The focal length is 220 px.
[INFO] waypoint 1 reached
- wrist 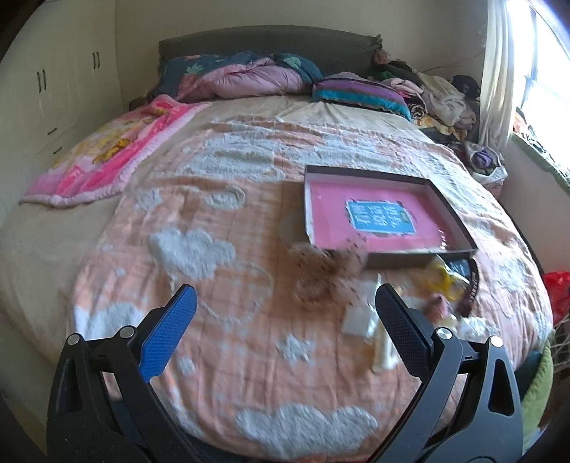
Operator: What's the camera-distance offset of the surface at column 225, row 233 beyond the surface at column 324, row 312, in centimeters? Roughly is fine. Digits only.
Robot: 9
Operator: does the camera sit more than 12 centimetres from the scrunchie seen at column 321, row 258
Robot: Yes.
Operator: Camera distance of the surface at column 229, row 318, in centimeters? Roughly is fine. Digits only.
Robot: 23
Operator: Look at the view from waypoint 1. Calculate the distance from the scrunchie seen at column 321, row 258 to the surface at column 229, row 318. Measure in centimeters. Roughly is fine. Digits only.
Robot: 13
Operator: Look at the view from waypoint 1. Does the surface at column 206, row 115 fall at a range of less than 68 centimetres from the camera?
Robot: No.
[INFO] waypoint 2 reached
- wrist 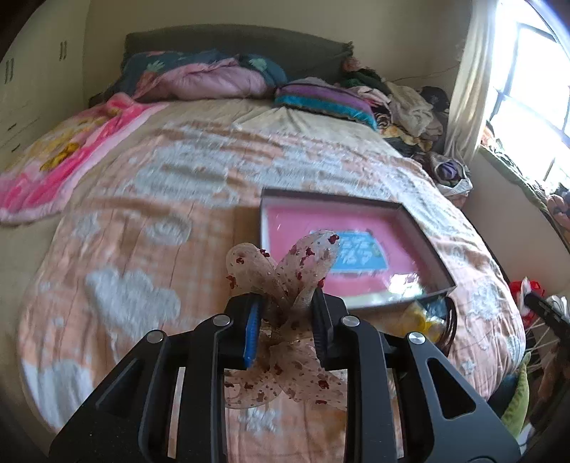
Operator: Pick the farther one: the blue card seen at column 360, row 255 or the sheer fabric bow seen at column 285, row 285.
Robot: blue card
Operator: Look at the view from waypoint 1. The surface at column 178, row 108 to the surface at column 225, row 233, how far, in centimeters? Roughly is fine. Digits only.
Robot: 81
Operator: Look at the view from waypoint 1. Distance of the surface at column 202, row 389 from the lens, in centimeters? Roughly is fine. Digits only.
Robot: 17
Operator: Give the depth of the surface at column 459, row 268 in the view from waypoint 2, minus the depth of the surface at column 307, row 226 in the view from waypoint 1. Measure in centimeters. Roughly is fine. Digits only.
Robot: 5
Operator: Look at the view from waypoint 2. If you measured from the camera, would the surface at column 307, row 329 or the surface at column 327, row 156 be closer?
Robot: surface at column 307, row 329
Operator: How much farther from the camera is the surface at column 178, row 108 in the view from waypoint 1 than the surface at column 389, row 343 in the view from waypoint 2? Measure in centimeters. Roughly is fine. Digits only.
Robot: 73
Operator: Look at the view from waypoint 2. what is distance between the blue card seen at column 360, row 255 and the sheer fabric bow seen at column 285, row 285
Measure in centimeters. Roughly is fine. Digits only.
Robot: 25
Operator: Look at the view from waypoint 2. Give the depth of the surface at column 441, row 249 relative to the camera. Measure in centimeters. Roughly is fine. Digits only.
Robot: 38
